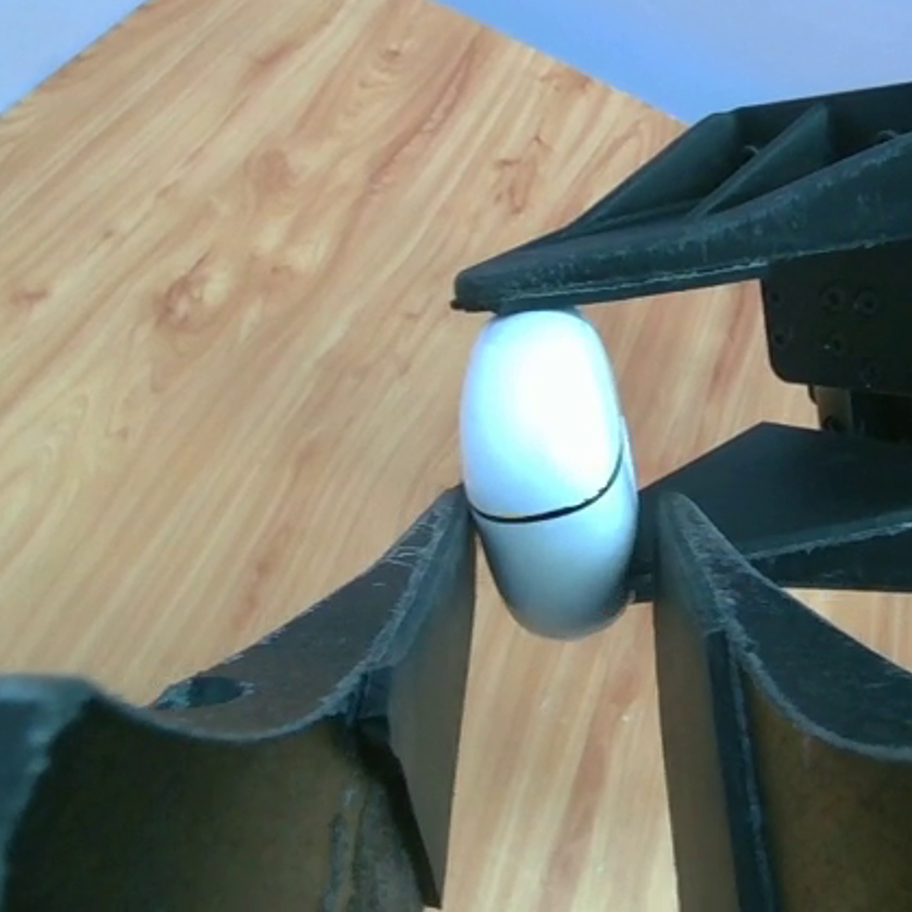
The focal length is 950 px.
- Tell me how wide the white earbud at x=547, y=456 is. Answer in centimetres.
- 2cm
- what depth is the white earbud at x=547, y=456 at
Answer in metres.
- 0.12m
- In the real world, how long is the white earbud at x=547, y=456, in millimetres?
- 47mm
